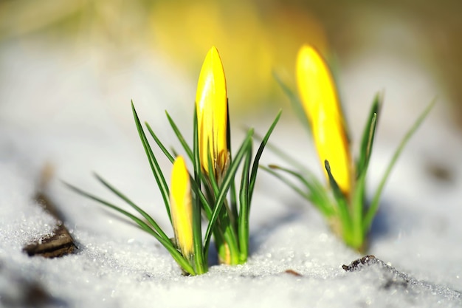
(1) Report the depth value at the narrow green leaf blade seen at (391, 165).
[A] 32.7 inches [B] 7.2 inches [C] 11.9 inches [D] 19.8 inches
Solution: [C] 11.9 inches
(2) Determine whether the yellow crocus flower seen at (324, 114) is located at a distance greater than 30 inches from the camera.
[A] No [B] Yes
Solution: [A] No
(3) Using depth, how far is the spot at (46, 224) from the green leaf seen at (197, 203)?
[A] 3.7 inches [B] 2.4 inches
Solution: [B] 2.4 inches
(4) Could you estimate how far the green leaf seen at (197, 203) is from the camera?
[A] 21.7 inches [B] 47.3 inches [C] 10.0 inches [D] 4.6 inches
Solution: [C] 10.0 inches
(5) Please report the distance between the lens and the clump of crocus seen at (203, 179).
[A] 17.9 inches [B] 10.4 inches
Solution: [B] 10.4 inches
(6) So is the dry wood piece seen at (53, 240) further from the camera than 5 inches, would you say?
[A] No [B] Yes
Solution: [B] Yes
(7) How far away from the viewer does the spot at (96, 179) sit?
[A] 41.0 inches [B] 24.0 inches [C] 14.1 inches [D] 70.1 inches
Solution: [C] 14.1 inches
